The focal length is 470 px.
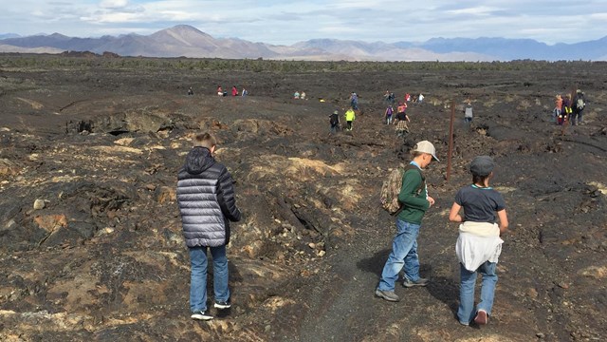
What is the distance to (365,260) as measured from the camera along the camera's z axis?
7617mm

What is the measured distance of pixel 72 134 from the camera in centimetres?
1867

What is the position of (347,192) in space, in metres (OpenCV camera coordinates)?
(1.07, 0.52, 11.29)

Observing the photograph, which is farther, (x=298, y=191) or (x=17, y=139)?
(x=17, y=139)

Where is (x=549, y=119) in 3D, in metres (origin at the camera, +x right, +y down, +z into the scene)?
(13.63, -2.86, 25.84)

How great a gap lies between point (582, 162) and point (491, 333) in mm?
12448

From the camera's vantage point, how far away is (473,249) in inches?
188

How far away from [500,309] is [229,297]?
10.7 ft

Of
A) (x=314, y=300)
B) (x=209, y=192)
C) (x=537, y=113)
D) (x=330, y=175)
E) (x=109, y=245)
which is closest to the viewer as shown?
(x=209, y=192)

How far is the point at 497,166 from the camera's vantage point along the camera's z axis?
48.4 feet

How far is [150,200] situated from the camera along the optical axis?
9992 millimetres

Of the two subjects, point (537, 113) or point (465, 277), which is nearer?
point (465, 277)

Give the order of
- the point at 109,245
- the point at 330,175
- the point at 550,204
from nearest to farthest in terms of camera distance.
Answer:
the point at 109,245, the point at 550,204, the point at 330,175

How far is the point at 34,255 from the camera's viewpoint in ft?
22.6

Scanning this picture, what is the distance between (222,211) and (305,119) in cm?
1997

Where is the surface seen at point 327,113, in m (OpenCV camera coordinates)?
(1.39, -3.29, 26.77)

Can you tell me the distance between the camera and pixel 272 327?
5387 millimetres

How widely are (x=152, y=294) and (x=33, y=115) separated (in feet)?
62.8

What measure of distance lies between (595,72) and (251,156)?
75.7 m

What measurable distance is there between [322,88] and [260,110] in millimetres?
21158

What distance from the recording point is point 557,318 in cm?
564

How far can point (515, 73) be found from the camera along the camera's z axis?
7150 cm

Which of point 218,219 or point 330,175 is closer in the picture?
point 218,219
